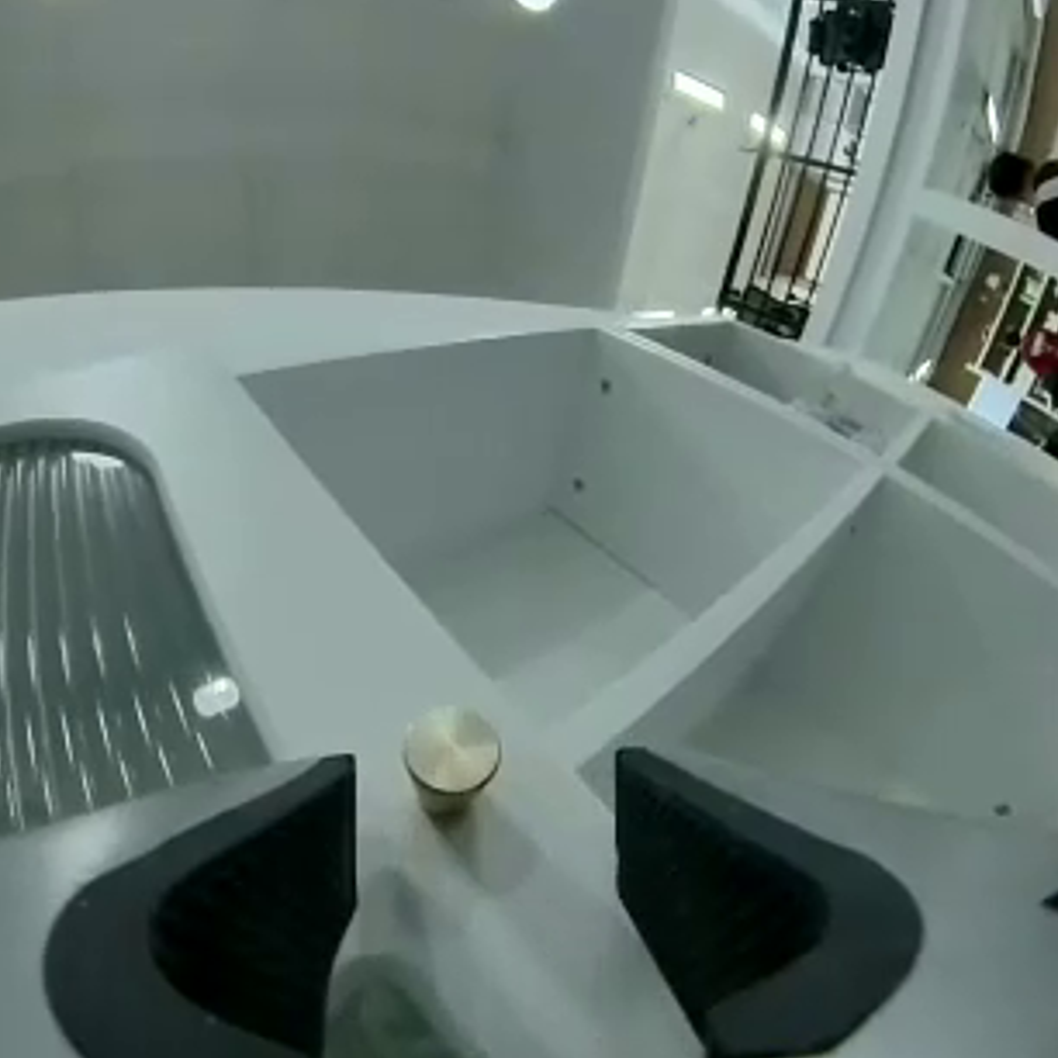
Is it the open shelves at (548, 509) or the round knob that's farther from the camera? Tell me briefly.
The open shelves sit farther back.
Would the round knob make it through a 2 inches-wide passage? Answer yes or no.
yes
